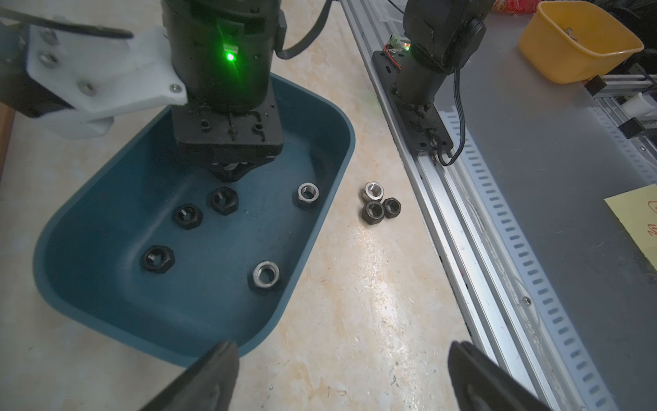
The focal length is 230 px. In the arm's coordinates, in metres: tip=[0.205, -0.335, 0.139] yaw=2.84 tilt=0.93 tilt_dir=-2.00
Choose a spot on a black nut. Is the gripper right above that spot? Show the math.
Black nut: at (158, 260)
Where the gripper would land: (311, 342)
Gap right in the image ≈ -0.142 m
Gap up in the image ≈ 0.063 m
Image right, in the arm's axes = (cos(yaw), sin(yaw)) = (cos(2.84), sin(2.84)) = (-0.955, 0.297)
Image up, in the arm's axes = (-sin(yaw), cos(yaw)) = (-0.297, -0.955)
Move = gap right * image right + gap up * image up = -0.142 * (-0.955, 0.297) + 0.063 * (-0.297, -0.955) = (0.117, -0.102) m
New position = tip + move = (0.205, -0.335) + (0.117, -0.102) = (0.322, -0.437) m
Length of the move = sqrt(0.117^2 + (-0.102)^2) = 0.155 m
Lined up (within 0.02 m)? 0.155 >= 0.02, so no
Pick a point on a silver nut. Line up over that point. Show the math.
Silver nut: at (373, 190)
Where the gripper would land: (311, 342)
Gap right in the image ≈ 0.069 m
Gap up in the image ≈ 0.156 m
Image right, in the arm's axes = (cos(yaw), sin(yaw)) = (cos(2.84), sin(2.84)) = (-0.955, 0.297)
Image up, in the arm's axes = (-sin(yaw), cos(yaw)) = (-0.297, -0.955)
Move = gap right * image right + gap up * image up = 0.069 * (-0.955, 0.297) + 0.156 * (-0.297, -0.955) = (-0.112, -0.128) m
New position = tip + move = (0.205, -0.335) + (-0.112, -0.128) = (0.093, -0.463) m
Length of the move = sqrt((-0.112)^2 + (-0.128)^2) = 0.170 m
Lined up to begin with (within 0.02 m)? 0.170 >= 0.02, so no
